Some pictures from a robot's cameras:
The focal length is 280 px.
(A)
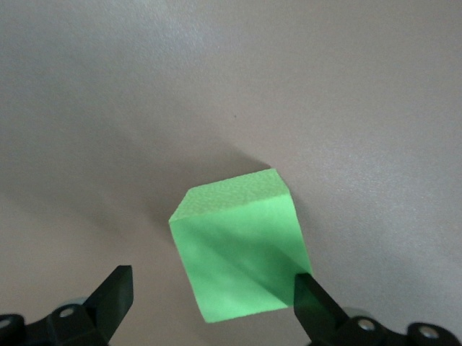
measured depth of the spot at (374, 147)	182mm
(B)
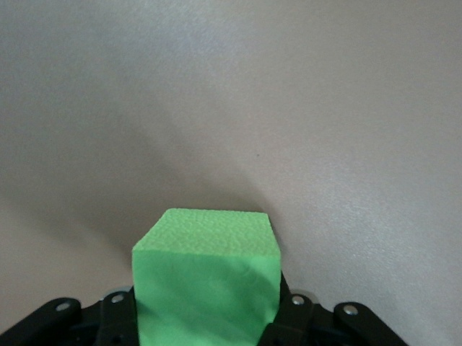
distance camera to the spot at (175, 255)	108mm
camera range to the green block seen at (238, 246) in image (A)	133mm
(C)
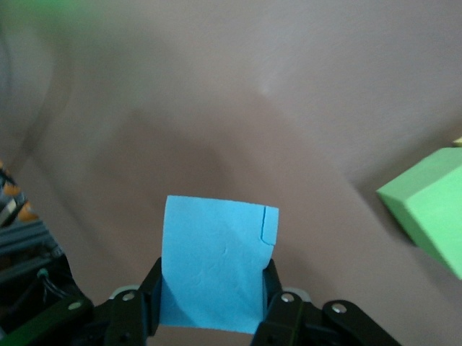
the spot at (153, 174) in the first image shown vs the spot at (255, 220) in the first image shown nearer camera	The spot at (255, 220) in the first image shown
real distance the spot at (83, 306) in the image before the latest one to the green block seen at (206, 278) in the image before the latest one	119mm
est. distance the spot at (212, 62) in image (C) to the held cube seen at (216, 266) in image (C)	206mm
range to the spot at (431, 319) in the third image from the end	201mm
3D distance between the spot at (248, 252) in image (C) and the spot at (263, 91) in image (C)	170mm
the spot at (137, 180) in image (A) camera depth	194mm
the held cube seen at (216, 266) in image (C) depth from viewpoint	134mm
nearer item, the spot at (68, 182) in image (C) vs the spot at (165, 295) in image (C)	The spot at (165, 295) in image (C)
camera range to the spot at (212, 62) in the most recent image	270mm
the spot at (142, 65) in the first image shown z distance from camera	180mm
